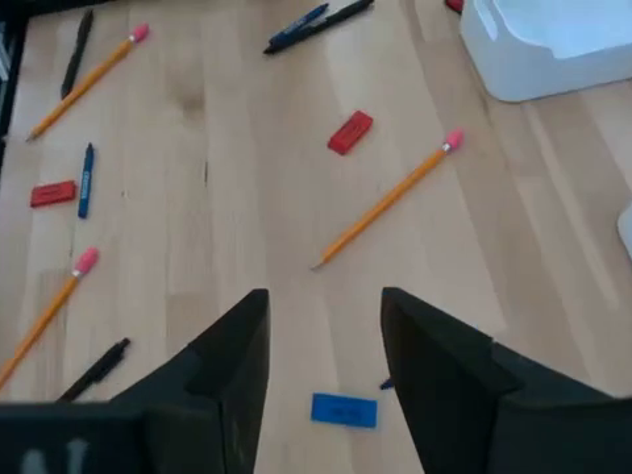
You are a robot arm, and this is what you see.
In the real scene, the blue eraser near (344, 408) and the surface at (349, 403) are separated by 0.6cm, point to point.
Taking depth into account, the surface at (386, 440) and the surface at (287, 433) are 7.5cm apart.
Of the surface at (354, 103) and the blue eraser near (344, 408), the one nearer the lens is the blue eraser near (344, 408).
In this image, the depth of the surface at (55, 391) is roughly 35.2cm.
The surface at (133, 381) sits 35.2cm from the camera.
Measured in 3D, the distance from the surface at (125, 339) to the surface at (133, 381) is 3.7cm.
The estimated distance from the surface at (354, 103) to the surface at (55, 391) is 39.4cm.
